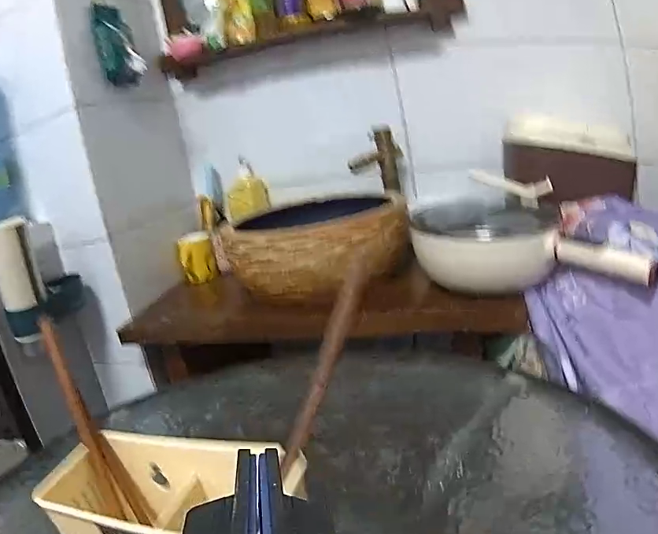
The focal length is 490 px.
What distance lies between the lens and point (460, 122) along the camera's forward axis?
3.690 feet

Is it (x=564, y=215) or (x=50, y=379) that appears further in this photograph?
(x=50, y=379)

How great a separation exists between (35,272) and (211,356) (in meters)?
0.42

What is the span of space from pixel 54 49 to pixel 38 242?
438 mm

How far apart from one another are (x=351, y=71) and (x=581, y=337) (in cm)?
81.2

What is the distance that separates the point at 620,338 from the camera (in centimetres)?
64.8

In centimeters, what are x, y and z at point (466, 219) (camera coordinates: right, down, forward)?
(24.0, -8.6, 82.2)

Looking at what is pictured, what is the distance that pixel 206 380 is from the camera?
0.67 metres

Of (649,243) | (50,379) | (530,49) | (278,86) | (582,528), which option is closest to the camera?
(582,528)

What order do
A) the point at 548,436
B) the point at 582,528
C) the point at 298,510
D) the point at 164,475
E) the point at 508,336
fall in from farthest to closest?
the point at 508,336
the point at 548,436
the point at 582,528
the point at 164,475
the point at 298,510

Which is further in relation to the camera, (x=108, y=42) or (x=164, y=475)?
(x=108, y=42)

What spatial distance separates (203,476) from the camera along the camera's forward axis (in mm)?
259

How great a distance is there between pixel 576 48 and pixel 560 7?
10.8cm

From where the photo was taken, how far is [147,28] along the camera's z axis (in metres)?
1.14

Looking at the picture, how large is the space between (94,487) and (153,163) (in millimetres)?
1020

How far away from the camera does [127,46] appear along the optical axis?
0.97 meters

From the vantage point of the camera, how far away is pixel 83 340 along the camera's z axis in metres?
1.05

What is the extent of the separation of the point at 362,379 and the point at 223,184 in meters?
0.84

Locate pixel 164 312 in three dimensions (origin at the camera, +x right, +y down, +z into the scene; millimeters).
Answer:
(-355, 95, 1009)

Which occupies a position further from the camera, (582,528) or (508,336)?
(508,336)

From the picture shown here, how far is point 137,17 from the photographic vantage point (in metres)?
1.10

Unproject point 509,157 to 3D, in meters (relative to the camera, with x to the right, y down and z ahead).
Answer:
(0.387, -0.239, 0.968)

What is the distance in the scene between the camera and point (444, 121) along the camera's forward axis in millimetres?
1134
